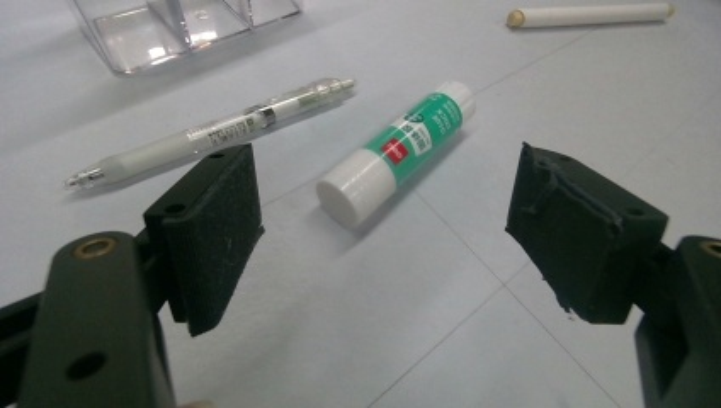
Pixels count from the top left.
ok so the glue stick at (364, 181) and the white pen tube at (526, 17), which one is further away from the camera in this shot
The white pen tube
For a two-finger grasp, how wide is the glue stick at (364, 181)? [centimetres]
Roughly 2.3 cm
